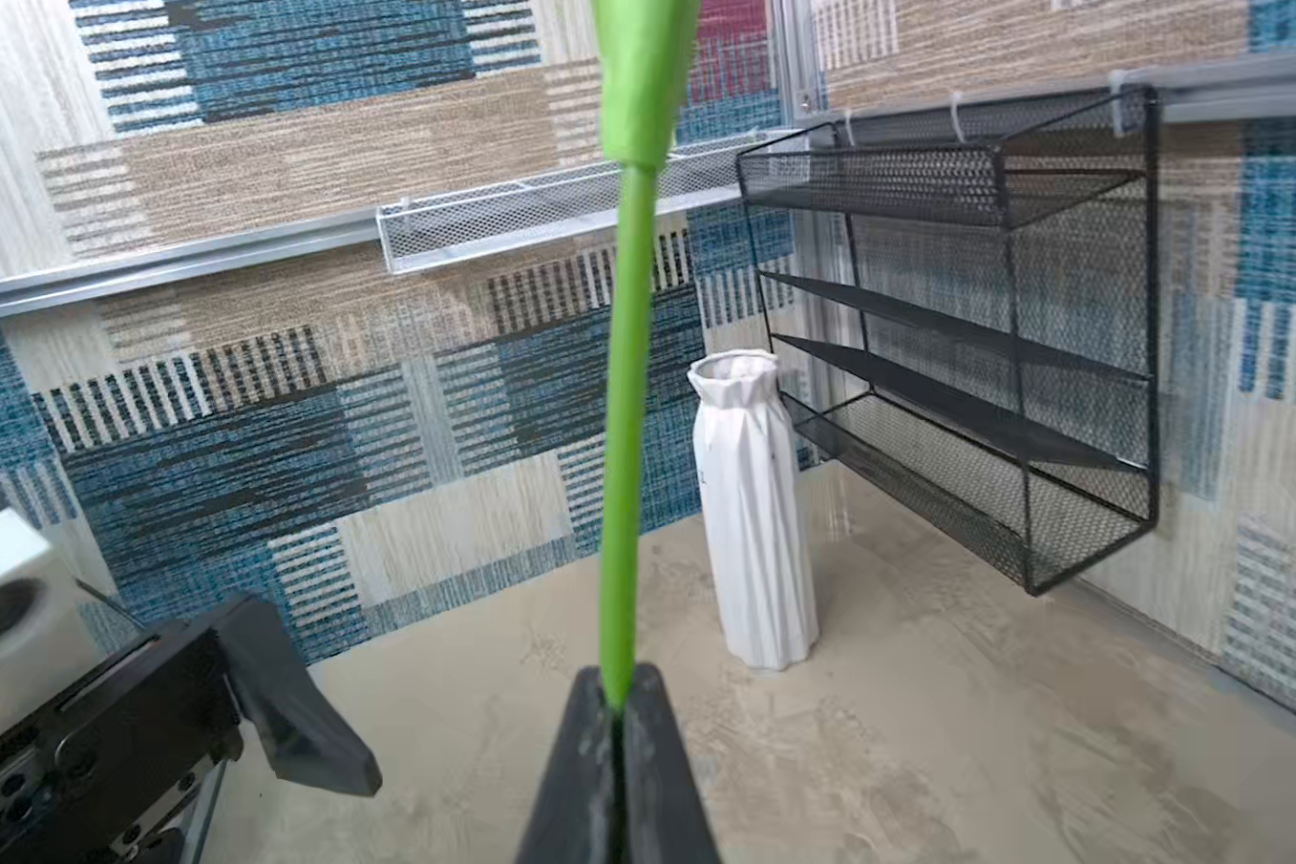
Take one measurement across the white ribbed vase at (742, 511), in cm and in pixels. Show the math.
True size ≈ 7.5 cm
Edges: (704, 517), (800, 503)
Size in pixels = √((800 − 704)² + (517 − 503)²) = 97 px
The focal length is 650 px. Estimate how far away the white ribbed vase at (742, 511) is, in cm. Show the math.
Distance from the camera = focal length × true size ÷ size in pixels = 650 × 7.5 ÷ 97 = 50.3 cm
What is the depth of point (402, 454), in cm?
71.8
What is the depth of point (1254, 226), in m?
0.402
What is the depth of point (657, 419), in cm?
81.0
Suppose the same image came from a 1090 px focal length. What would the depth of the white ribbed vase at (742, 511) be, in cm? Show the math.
Distance from the camera = focal length × true size ÷ size in pixels = 1090 × 7.5 ÷ 97 = 84.3 cm
